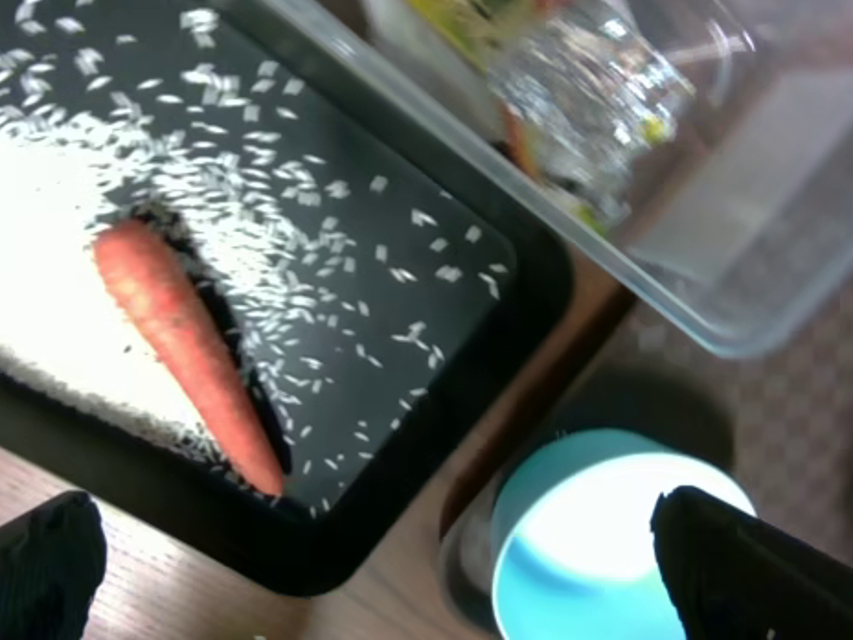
| the black tray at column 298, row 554 ahead of fingertips along the gripper's axis | 0.126m |
| depth reading for the carrot at column 146, row 282 | 0.224m |
| finger alignment to the light-blue cup at column 580, row 591 | right by 0.106m, down by 0.190m |
| the light-blue cup at column 580, row 591 forward distance from tips along the gripper's axis | 0.138m |
| side shift to align with the black tray | left by 0.034m |
